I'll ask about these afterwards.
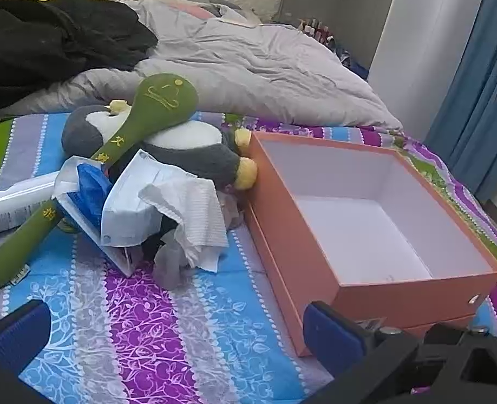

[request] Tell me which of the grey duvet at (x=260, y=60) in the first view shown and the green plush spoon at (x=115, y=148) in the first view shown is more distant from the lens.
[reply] the grey duvet
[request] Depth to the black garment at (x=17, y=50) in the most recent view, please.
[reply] 63.8 cm
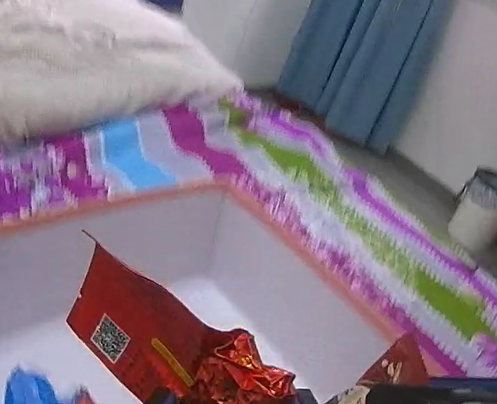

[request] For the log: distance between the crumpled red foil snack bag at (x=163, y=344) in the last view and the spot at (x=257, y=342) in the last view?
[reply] 33.8 cm
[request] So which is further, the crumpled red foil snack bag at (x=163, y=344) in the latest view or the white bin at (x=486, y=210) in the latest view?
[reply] the white bin
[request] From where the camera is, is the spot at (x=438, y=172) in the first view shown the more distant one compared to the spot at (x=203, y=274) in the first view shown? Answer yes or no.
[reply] yes
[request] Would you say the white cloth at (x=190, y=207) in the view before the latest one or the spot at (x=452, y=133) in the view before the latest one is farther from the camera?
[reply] the spot at (x=452, y=133) in the view before the latest one
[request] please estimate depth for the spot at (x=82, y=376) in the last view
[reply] 39.4 cm
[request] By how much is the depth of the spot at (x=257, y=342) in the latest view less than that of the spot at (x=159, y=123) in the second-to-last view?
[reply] 12.8 cm
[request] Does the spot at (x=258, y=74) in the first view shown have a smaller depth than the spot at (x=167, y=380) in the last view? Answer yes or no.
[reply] no
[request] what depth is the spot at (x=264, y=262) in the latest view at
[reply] 46.4 cm
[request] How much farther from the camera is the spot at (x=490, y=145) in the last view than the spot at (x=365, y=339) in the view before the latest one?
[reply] 200.2 cm
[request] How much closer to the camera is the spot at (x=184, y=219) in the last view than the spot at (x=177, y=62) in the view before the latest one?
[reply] 50.4 cm
